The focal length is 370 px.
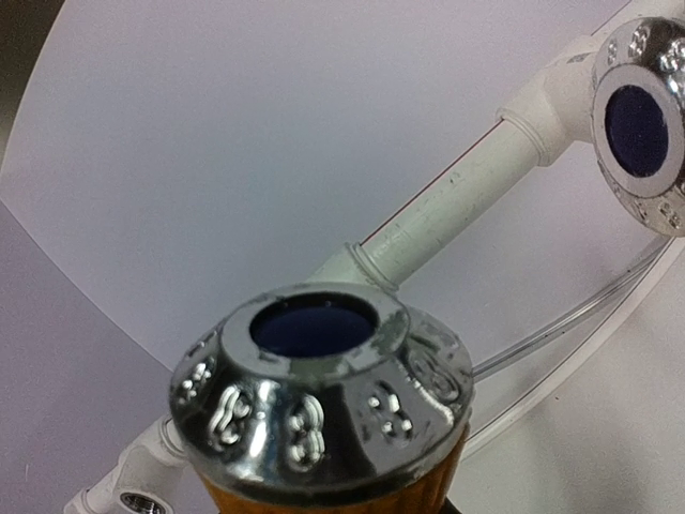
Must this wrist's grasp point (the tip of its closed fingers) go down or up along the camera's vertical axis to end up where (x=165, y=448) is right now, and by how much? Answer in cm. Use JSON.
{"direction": "down", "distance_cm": 5.8}

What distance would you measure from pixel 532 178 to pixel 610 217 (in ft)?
0.48

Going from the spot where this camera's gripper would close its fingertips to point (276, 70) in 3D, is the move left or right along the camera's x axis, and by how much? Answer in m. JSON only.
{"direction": "left", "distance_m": 0.074}

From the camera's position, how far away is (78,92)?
1.519 feet

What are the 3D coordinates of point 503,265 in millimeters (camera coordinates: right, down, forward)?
(246, 11, 500)

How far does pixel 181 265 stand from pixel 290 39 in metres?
0.40

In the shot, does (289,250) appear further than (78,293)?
No

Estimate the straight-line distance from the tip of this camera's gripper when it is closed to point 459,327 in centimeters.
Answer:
51.9

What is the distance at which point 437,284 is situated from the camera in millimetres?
536

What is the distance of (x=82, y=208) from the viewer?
0.57 metres

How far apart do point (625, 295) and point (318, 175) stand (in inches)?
18.62

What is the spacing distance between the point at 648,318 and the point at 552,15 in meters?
0.41

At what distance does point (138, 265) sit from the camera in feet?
2.02

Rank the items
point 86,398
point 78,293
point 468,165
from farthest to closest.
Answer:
point 78,293
point 86,398
point 468,165

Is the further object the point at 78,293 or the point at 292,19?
the point at 78,293

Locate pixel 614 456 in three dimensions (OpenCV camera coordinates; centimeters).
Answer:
(31.3, 22.2, 28.7)

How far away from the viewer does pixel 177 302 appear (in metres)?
0.65

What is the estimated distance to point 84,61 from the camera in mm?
436

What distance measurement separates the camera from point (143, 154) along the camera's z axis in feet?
1.65

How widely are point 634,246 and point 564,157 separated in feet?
0.66

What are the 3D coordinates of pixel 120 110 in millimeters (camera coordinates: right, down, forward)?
(-328, -225, 471)

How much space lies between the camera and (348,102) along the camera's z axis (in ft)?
1.39

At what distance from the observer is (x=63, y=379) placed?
554mm

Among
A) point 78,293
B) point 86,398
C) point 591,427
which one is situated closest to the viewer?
point 591,427

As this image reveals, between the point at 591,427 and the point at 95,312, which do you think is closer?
the point at 591,427

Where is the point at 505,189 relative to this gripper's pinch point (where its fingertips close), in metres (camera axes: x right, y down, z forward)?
(0.064, -0.078, 0.037)

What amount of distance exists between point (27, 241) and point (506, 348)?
1.00m
